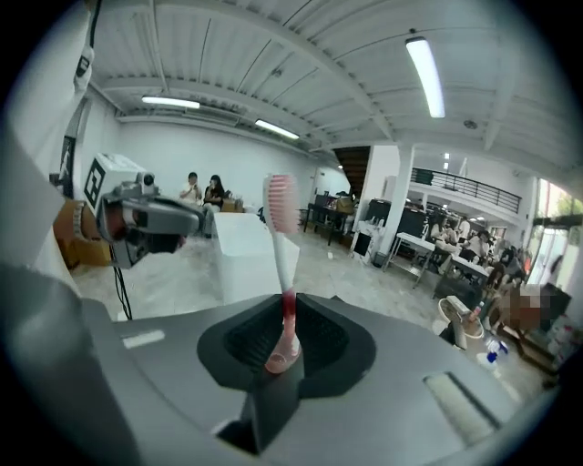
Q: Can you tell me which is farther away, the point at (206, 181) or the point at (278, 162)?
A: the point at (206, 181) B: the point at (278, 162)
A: B
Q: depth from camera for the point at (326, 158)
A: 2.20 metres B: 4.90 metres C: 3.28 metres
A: B
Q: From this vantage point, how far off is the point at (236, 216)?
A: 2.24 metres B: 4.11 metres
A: A
